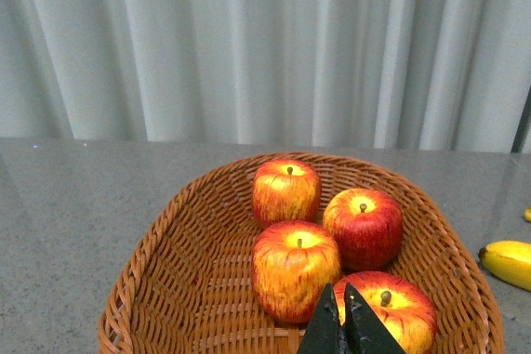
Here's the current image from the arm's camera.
- the apple near (296, 260)_width (cm): 6.4
